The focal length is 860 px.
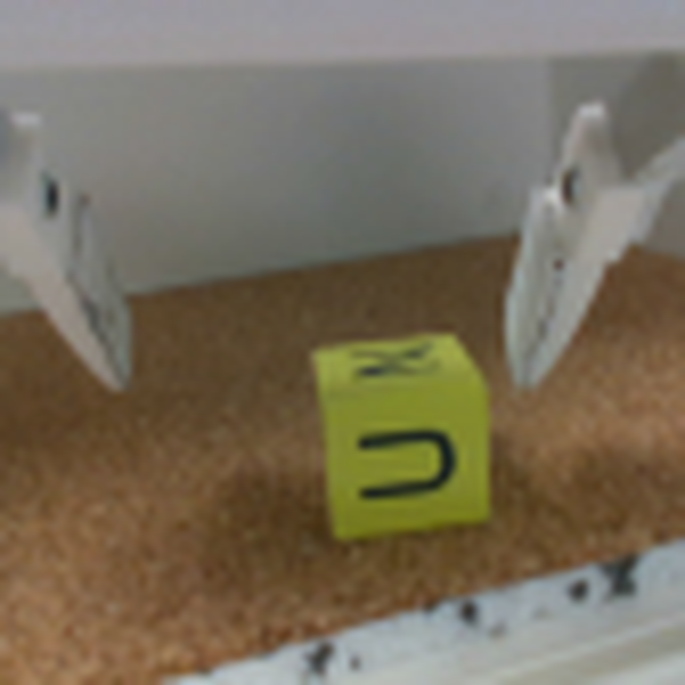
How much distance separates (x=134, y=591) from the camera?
17.6 cm

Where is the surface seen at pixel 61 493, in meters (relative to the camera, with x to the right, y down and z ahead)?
(-0.074, 0.039, 0.221)

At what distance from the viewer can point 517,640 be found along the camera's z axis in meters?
0.170

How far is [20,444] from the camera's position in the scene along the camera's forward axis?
0.838 feet

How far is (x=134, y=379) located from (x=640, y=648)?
19.6 cm

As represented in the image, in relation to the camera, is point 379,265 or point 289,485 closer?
point 289,485

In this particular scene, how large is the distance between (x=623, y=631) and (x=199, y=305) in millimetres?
264

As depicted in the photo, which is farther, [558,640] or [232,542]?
[232,542]

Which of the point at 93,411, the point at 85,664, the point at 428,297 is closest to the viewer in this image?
the point at 85,664

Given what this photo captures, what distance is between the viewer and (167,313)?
38.3cm

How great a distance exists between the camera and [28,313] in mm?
405

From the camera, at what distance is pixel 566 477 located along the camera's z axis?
0.674 feet

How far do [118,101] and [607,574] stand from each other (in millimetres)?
338

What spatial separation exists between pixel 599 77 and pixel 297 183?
6.72 inches

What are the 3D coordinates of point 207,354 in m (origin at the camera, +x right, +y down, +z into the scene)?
(-0.053, 0.004, 0.321)

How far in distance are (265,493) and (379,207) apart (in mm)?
294

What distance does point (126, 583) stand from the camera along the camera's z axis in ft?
0.586

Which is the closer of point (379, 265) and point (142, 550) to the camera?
point (142, 550)

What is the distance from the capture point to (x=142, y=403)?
27.9 cm

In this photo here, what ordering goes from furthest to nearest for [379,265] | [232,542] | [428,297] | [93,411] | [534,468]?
[379,265] > [428,297] > [93,411] > [534,468] > [232,542]

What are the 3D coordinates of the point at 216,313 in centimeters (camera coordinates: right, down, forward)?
(-5.9, -1.3, 37.6)

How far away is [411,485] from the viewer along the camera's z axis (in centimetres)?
18.2
